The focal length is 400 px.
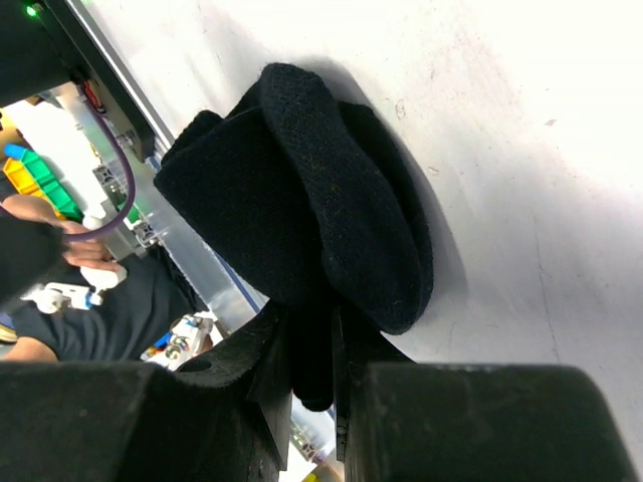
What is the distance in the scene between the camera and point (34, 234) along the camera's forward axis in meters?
0.110

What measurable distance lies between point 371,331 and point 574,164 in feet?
0.182

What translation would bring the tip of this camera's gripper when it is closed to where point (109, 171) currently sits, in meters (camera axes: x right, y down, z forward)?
(-0.375, -0.135, 0.526)

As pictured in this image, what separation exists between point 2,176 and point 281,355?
2224mm

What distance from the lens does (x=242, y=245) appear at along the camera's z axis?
11.1 centimetres

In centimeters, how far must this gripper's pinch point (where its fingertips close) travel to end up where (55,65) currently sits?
25.3

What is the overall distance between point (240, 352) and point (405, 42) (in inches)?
2.68

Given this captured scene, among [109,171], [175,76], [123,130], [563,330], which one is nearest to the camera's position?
[563,330]

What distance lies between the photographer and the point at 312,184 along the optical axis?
0.089m

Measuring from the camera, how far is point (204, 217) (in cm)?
11.0

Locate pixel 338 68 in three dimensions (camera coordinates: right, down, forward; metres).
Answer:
(0.002, -0.039, 0.090)

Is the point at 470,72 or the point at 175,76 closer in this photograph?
the point at 470,72

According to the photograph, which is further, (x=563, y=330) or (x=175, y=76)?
(x=175, y=76)

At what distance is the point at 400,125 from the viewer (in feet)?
0.277

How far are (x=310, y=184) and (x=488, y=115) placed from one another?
0.128 ft

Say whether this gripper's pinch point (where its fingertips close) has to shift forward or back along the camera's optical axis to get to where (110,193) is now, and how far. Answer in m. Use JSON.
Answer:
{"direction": "forward", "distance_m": 0.589}

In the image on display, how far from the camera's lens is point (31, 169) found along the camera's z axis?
1.803 m

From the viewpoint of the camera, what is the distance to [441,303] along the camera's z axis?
0.113m

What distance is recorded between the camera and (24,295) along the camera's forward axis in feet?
0.368

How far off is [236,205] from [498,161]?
0.220 ft

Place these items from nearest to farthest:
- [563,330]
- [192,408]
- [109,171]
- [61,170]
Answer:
1. [192,408]
2. [563,330]
3. [109,171]
4. [61,170]

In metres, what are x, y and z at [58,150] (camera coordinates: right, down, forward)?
(-1.132, -0.372, 1.633)

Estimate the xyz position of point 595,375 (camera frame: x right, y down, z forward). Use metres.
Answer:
(0.056, 0.029, 0.082)

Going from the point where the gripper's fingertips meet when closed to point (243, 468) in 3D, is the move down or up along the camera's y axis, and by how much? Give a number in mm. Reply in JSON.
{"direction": "down", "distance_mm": 21}

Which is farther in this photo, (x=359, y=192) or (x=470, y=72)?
(x=359, y=192)

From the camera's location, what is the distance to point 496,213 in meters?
0.078

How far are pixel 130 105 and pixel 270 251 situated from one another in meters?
0.215
